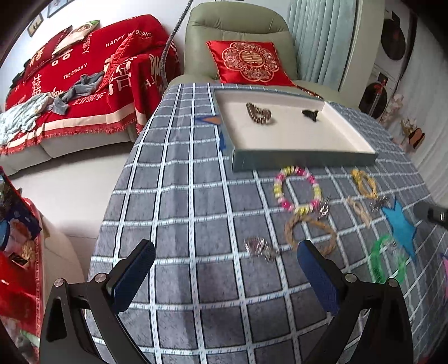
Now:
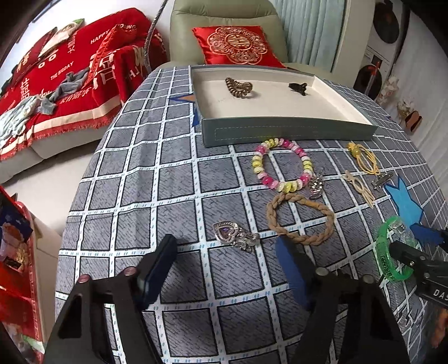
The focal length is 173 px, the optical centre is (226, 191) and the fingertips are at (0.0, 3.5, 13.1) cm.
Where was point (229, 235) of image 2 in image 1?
[257, 248]
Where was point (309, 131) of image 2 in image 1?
[319, 159]
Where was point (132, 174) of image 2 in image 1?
[167, 190]
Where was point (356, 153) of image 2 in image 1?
[358, 179]
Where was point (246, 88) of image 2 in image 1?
[265, 115]
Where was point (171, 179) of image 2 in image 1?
[205, 198]
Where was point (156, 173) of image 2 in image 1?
[191, 192]
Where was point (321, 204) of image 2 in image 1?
[327, 224]
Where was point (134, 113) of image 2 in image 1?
[161, 130]
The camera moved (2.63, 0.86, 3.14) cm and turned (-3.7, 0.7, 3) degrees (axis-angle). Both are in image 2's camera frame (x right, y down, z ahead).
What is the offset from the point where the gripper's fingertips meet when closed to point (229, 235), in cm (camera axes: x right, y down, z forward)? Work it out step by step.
In image 1: (257, 248)
Lens distortion: small
Corrected for the turn = (257, 248) rotated by (3.7, -0.7, -3) degrees = (257, 234)
Disparity in x = 257 − 229 = 28 px
Pixels from centre = 257 − 226 = 31 px
Depth = (focal length × move right − pixels from centre × move ahead) ÷ disparity = (173 × 2.63 − 31 × 3.14) ÷ 28 = (454.99 − 97.34) ÷ 28 = 357.65 ÷ 28 = 12.8 cm
Right of the camera = (x − centre x) × depth ÷ focal length = (229 − 226) × 12.8 ÷ 173 = 0.2 cm
Down from the camera = (y − centre y) × depth ÷ focal length = (235 − 191) × 12.8 ÷ 173 = 3.3 cm
From the fingertips = (right, down, depth) − fingertips = (0.2, 3.3, 12.8) − (0.0, 3.5, 13.1) = (0.2, -0.2, -0.3) cm
If I closed now, would that point be between the fingertips? yes
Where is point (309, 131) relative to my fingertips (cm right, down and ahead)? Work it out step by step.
In image 1: (319, 159)
Lens distortion: too large to triangulate
Depth ≈ 18.3 cm
Right of the camera ≈ 10.1 cm
Down from the camera ≈ -7.3 cm
From the fingertips = (right, down, depth) − fingertips = (10.1, -7.3, 18.3) − (0.0, 3.5, 13.1) = (10.1, -10.8, 5.2) cm
If I closed now, would that point be between the fingertips? no
